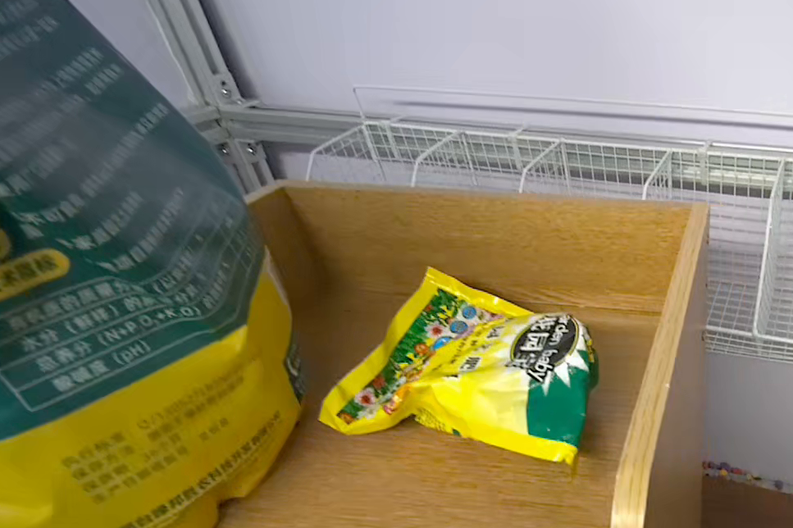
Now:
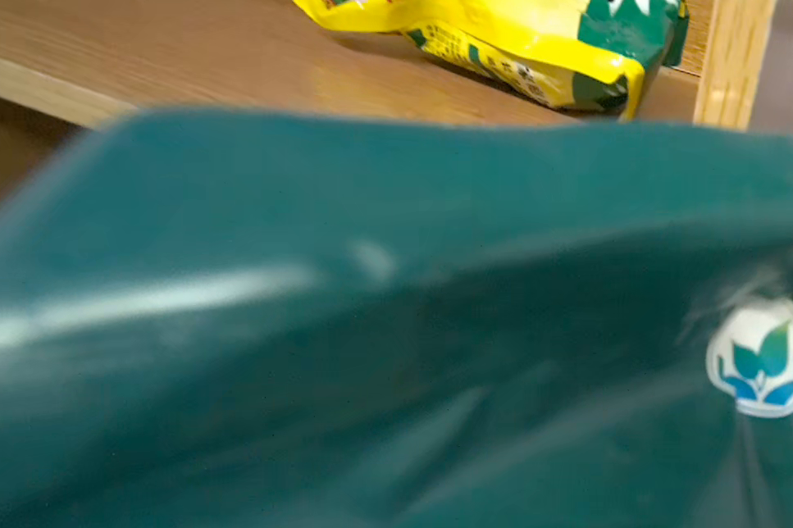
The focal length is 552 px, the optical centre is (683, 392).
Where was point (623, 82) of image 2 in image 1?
[564, 459]
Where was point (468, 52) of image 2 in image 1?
[452, 431]
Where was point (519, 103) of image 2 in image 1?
[495, 450]
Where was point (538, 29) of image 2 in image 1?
[499, 426]
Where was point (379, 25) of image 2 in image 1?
[386, 426]
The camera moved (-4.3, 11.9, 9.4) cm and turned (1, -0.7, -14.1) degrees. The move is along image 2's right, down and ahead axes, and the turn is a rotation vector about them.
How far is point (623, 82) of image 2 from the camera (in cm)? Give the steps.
In image 1: (564, 459)
Lens distortion: small, but non-square pixels can throw off triangulation
Depth ≈ 18.9 cm
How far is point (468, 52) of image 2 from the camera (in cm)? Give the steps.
In image 1: (452, 431)
Lens distortion: small, but non-square pixels can throw off triangulation
Depth ≈ 22.0 cm
